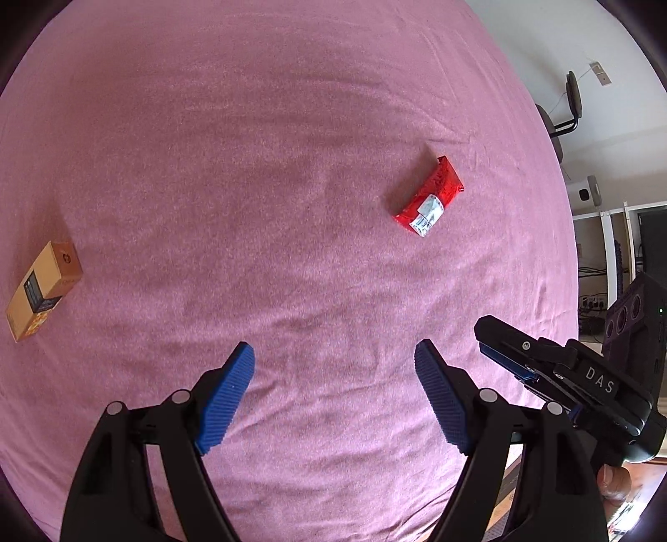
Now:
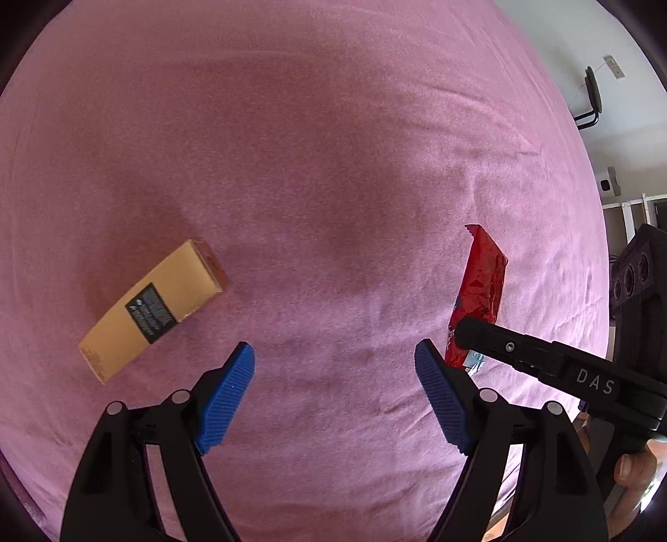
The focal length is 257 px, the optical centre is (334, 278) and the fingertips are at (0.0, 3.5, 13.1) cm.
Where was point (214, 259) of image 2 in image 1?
[72, 255]
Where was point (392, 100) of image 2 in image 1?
[239, 99]
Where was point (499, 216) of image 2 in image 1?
[366, 209]
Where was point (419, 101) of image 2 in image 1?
[273, 94]
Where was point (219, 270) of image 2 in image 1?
[71, 264]
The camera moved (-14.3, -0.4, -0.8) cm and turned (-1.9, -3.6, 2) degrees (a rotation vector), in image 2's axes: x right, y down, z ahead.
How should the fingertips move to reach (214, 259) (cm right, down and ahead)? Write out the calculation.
Same point in image 1: (72, 255)
Lens distortion: too large to triangulate
Depth by eye ≈ 15.3 cm
Right of the camera ≈ -7.8 cm
Down from the camera ≈ -1.3 cm
Offset = (right, down, depth) - fingertips = (-7.8, -1.3, 15.3) - (0.0, 3.5, 13.1) = (-7.8, -4.8, 2.2) cm
If I closed now, would that point be between the fingertips? no
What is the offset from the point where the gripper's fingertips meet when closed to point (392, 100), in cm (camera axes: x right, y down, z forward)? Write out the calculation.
Same point in image 1: (239, 99)
Lens distortion: too large to triangulate
Depth by eye ≈ 20.0 cm
Right of the camera ≈ 5.6 cm
Down from the camera ≈ -17.3 cm
Offset = (right, down, depth) - fingertips = (5.6, -17.3, 20.0) - (0.0, 3.5, 13.1) = (5.6, -20.8, 6.9) cm
If I closed now, would that point be between the fingertips? no
